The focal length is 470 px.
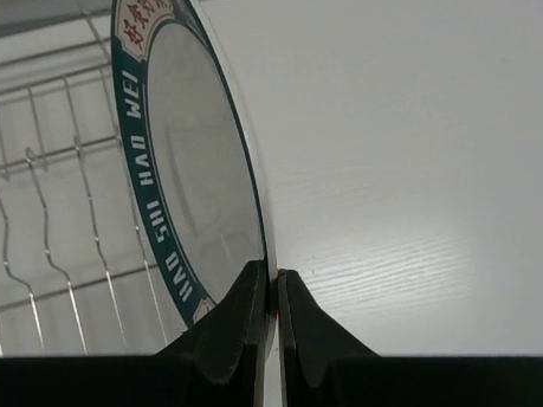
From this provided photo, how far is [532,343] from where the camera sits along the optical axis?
37.2cm

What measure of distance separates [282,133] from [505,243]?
8.28 inches

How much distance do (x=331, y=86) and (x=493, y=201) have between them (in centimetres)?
17.1

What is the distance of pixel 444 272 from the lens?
381 millimetres

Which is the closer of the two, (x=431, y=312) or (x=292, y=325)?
(x=292, y=325)

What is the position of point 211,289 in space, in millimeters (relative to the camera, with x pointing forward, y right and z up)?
(214, -28, -39)

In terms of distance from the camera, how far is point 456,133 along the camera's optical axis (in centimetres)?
40.3

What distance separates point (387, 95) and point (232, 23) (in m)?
0.153

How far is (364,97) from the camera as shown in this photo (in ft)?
1.338

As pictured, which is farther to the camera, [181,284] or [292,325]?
[181,284]

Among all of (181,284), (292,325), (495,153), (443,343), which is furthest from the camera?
(495,153)

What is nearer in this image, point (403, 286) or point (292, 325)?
point (292, 325)

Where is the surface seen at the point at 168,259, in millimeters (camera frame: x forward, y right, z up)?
(233, -51, -28)

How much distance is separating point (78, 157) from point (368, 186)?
0.801 ft

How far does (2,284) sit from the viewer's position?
373 mm

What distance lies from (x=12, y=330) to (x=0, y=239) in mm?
74

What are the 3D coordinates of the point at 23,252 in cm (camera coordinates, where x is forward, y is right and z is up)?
(37.8, -20.2, -4.0)

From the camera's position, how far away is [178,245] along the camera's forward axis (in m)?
0.228

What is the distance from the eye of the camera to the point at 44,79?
403 mm

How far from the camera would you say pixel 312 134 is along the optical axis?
0.401 m

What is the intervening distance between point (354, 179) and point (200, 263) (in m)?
0.211

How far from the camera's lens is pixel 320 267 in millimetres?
380

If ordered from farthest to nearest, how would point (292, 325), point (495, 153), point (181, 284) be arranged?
1. point (495, 153)
2. point (181, 284)
3. point (292, 325)
